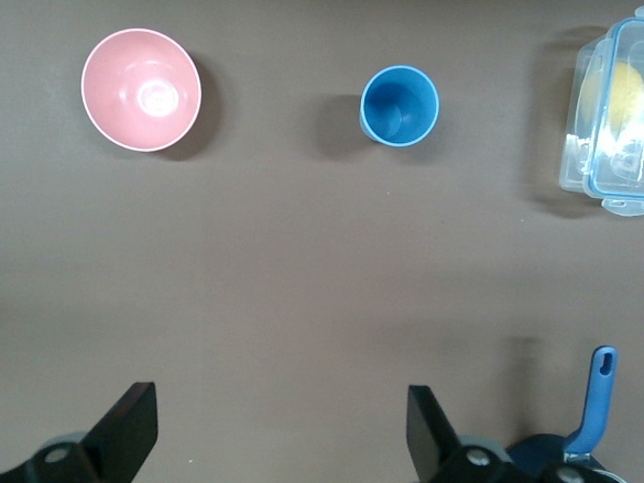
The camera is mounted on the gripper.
Along the optical axis, the surface at [378, 461] is offset behind the surface at [428, 430] by 508 millimeters.
The range from the camera to the surface at [222, 102] is 535 millimeters.
The vector from the surface at [428, 430] to the surface at [378, 461] has a length of 579 millimeters.
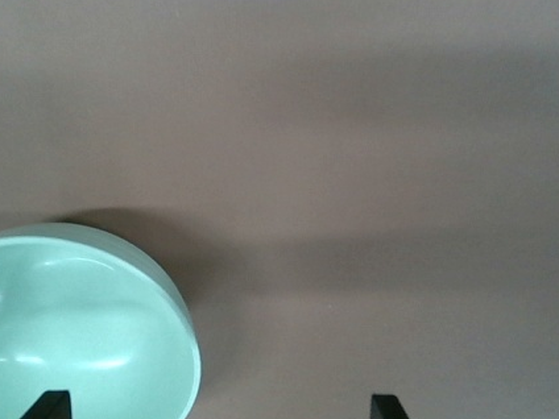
The range from the camera to the surface at [423, 20] is 227 millimeters.
The vector from the surface at [451, 219] to the surface at [504, 162] has a length of 38 millimeters.
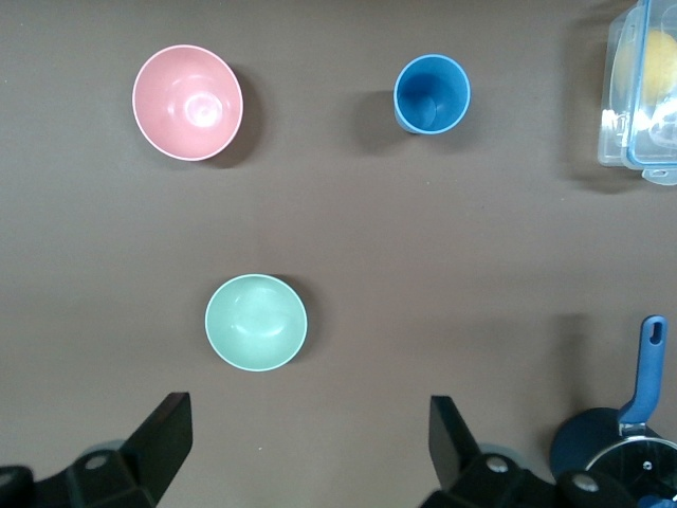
The range from the camera to the surface at [182, 485] is 645 millimeters.
The vector from the surface at [187, 447] to the surface at [169, 116] has a length of 491 millimeters.
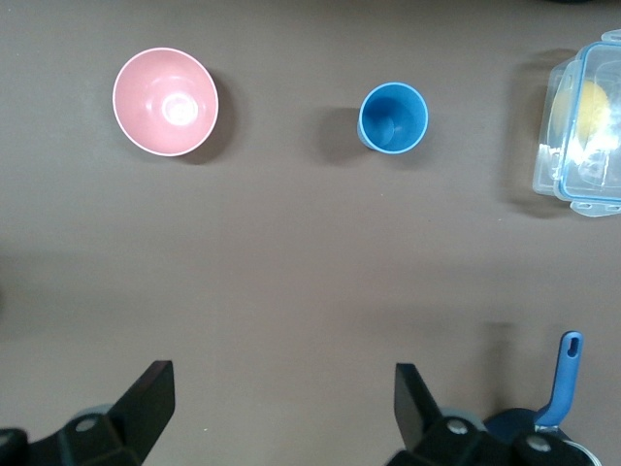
The range from the camera to the surface at [60, 235] is 554 millimeters.
The vector from the surface at [64, 361] to the surface at [111, 363] has a length of 72 millimeters.
